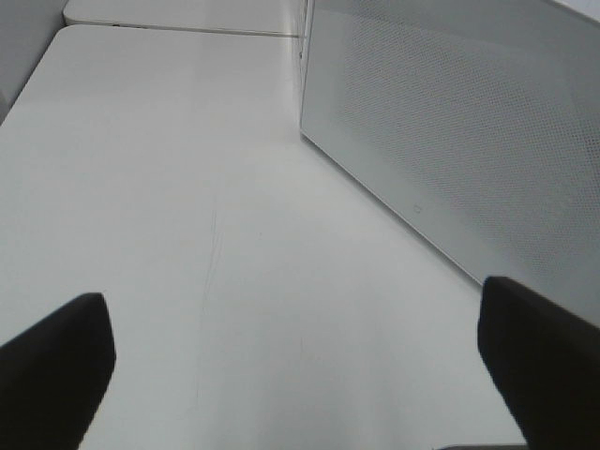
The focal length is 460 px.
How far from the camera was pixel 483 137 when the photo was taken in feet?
1.159

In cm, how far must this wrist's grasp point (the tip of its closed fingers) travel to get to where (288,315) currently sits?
28.8

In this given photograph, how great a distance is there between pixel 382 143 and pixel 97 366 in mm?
373

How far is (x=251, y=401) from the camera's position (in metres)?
0.351

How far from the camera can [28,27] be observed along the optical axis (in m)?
0.603

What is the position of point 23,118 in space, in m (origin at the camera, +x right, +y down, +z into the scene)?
(-0.320, -0.100, 0.546)

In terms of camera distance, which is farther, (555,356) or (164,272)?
(164,272)

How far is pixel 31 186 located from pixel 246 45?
36.1 centimetres

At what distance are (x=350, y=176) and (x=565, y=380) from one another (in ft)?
1.438

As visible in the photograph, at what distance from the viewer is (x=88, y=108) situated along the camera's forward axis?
0.567m

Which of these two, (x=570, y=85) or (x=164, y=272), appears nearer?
(x=570, y=85)

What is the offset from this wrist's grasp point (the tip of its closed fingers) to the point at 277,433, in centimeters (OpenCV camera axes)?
(-1.5, 13.4, 21.7)

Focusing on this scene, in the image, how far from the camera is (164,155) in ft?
1.716

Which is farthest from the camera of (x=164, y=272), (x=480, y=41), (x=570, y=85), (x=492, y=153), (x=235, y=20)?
(x=235, y=20)

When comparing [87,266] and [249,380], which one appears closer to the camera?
[249,380]

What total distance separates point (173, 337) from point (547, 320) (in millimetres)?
335

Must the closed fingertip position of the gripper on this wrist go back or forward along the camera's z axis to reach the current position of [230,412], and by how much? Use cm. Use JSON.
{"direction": "forward", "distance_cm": 22.4}

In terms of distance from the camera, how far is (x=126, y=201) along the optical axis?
18.66 inches

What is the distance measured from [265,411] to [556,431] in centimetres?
28.8

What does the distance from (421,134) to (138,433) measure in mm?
321

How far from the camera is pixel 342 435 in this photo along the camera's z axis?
340 mm

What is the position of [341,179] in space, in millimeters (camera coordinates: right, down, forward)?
(49, -28, 517)

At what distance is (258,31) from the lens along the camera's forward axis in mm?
716

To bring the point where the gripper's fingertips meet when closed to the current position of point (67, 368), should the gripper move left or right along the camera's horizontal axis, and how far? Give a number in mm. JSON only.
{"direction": "left", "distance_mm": 49}

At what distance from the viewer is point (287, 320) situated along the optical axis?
39.8cm

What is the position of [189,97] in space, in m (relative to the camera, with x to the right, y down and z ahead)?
(-0.139, -0.137, 0.596)

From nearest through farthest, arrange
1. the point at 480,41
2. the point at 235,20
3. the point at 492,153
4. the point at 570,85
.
the point at 570,85 → the point at 480,41 → the point at 492,153 → the point at 235,20
